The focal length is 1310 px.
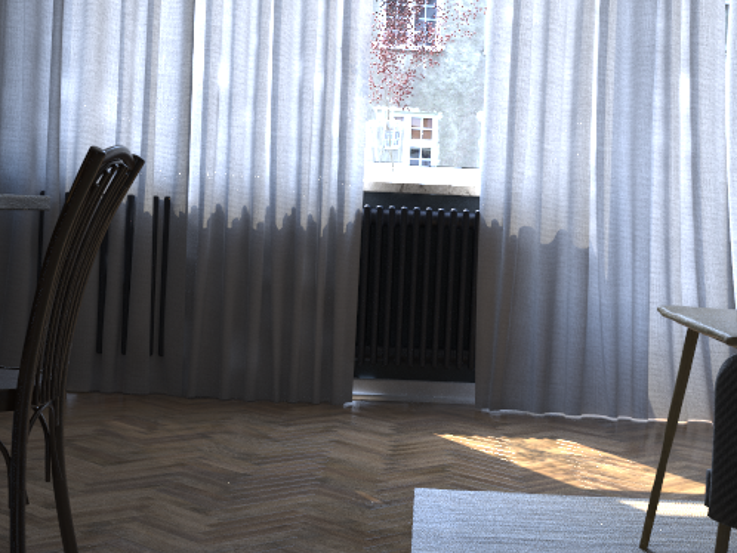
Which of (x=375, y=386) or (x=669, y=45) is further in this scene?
(x=375, y=386)

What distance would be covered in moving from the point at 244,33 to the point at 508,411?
170 centimetres

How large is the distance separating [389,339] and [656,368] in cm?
100

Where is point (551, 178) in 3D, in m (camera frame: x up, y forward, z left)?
(0.36, 4.78, -0.67)

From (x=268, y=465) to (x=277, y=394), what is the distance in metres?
1.17

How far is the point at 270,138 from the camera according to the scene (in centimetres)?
487

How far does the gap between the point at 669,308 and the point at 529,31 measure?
219cm

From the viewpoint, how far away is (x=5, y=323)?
493 cm

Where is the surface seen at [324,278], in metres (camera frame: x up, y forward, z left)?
(-0.01, 4.85, 0.16)

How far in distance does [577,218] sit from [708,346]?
0.67 meters

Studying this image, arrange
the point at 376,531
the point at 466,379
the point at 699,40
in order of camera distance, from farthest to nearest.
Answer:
the point at 466,379 → the point at 699,40 → the point at 376,531

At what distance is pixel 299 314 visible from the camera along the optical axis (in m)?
4.85

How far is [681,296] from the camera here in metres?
4.75

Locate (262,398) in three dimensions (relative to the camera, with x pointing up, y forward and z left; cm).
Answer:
(-45, 492, 39)

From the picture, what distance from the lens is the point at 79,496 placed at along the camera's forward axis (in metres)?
3.23

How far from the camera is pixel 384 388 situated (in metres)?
5.05

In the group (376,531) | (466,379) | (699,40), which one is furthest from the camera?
(466,379)

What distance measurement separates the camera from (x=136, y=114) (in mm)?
4932

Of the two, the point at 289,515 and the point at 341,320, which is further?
the point at 341,320

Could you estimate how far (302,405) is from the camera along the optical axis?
4823 millimetres

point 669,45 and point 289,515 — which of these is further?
point 669,45

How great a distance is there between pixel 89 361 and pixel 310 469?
5.12 ft

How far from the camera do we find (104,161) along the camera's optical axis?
7.25ft
